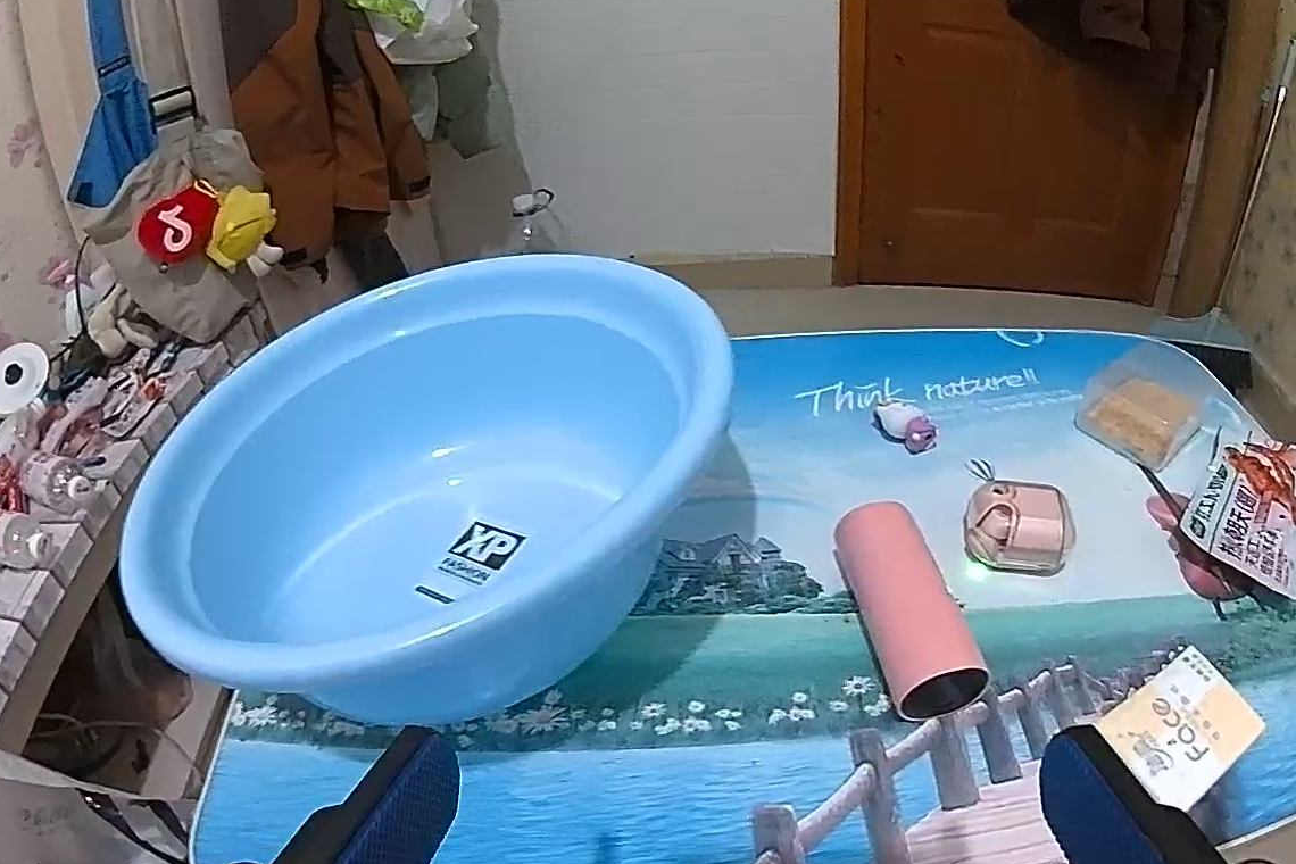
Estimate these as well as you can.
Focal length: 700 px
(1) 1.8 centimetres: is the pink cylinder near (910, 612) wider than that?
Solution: Yes.
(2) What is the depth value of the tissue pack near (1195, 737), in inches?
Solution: The depth is 8.2 inches.
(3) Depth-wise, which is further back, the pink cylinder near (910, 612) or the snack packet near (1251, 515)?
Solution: The snack packet, I'd say.
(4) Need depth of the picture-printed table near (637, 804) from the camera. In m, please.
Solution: Its depth is about 0.227 metres.
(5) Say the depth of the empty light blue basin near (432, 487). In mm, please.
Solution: That's 348 millimetres.
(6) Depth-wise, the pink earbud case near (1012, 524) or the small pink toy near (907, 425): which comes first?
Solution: The pink earbud case is nearer.
